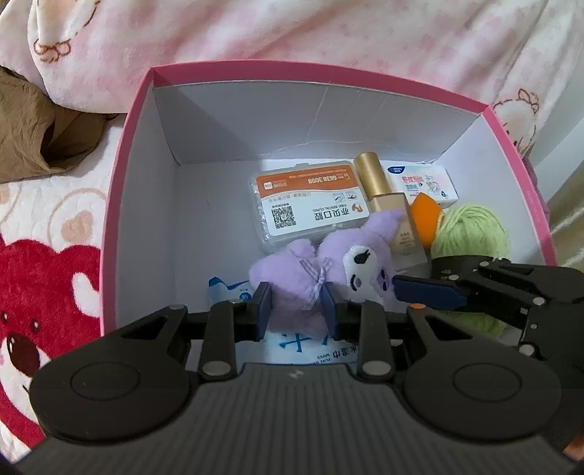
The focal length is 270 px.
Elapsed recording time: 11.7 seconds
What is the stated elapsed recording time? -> The stated elapsed recording time is 11.7 seconds.
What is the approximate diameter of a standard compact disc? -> A standard compact disc is approximately 12 centimetres in diameter.
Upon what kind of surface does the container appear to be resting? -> The container appears to be resting on a patterned fabric with pale and red areas.
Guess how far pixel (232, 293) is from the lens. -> Approx. 18.3 cm.
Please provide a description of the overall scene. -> A black robotic gripper reaches into an open box with a grey interior and a pinkish-red rim. Inside the box are a soft purple item, a flat rectangular device with an orange and white label, a gold-capped bottle and a bundle of light green material. Patterned fabric surrounds the box.
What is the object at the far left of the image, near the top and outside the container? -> A piece of brown fabric.
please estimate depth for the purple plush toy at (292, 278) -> Approx. 15.0 cm.
